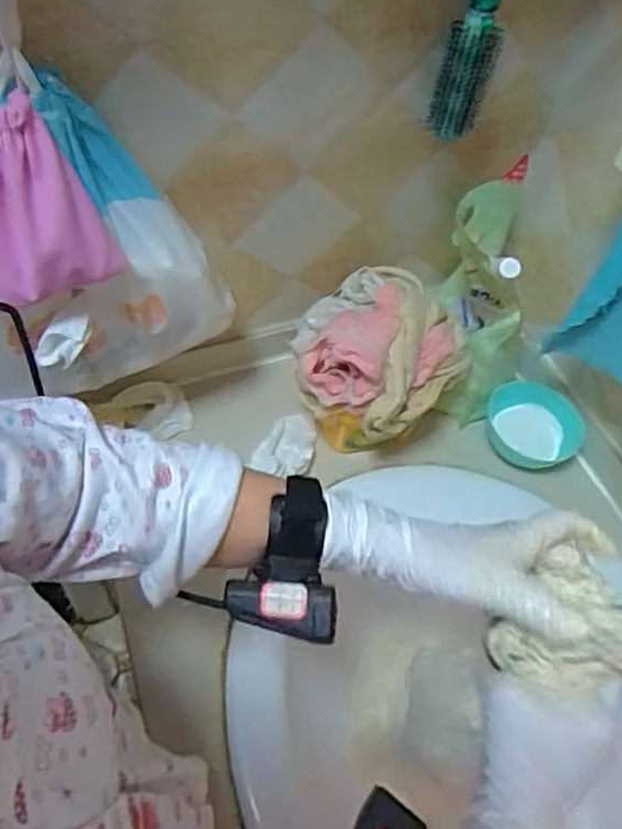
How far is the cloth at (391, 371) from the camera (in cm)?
65.6
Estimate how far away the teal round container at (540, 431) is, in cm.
75.1
